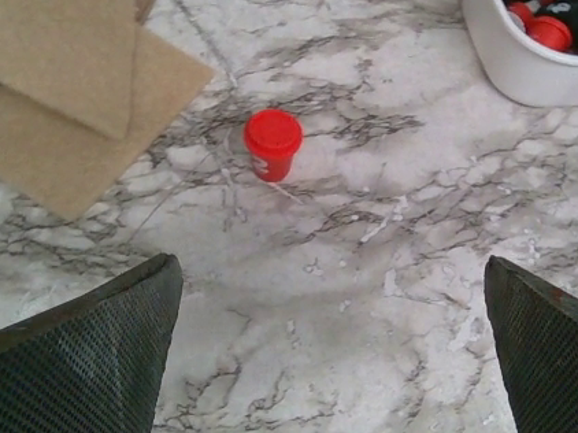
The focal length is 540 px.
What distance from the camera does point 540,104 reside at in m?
0.393

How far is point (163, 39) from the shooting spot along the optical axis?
16.32 inches

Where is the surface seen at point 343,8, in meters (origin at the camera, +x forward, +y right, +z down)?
(0.445, 0.046, -0.175)

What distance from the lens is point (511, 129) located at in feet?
1.280

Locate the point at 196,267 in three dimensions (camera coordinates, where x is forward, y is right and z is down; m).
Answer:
(0.323, -0.054, 0.030)

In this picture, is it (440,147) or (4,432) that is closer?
(4,432)

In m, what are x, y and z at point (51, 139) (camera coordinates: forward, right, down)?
(0.345, -0.147, -0.048)

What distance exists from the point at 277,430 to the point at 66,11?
0.277m

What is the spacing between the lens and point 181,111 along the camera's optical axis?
37.5 centimetres

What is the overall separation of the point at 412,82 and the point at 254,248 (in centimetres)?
18.7

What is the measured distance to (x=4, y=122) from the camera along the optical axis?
346mm

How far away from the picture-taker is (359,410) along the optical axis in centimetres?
28.7

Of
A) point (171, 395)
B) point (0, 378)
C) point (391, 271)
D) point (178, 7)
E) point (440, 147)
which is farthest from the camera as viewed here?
point (178, 7)

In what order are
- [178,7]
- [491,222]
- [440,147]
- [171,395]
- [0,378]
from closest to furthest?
[0,378], [171,395], [491,222], [440,147], [178,7]

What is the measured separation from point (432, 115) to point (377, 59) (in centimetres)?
6.7

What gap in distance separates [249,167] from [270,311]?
0.101m

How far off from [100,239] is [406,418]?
0.203m

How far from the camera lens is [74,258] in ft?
1.057

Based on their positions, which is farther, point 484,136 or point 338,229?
point 484,136

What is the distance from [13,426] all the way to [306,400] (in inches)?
8.86

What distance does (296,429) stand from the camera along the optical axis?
281 mm

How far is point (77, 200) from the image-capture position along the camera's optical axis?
0.332 m

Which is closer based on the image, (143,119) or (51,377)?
(51,377)
